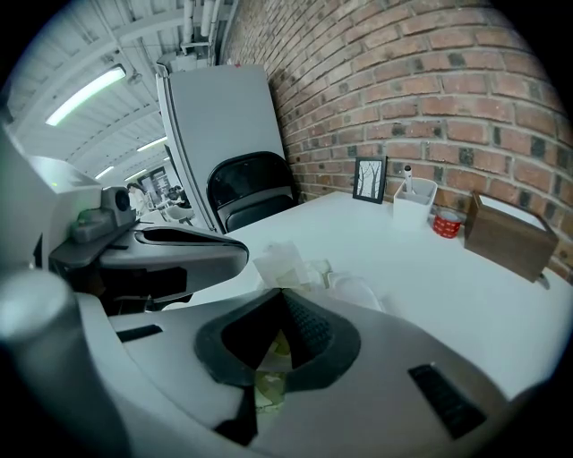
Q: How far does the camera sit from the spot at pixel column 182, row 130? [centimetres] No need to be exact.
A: around 44 centimetres
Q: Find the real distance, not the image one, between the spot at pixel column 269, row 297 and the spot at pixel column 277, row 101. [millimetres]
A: around 957 millimetres
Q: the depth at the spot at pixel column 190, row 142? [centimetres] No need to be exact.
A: around 48 centimetres
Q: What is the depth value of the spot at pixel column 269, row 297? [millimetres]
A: around 94 millimetres
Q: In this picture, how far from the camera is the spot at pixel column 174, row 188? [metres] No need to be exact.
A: around 3.34 metres
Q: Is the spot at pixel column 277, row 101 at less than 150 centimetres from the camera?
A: yep
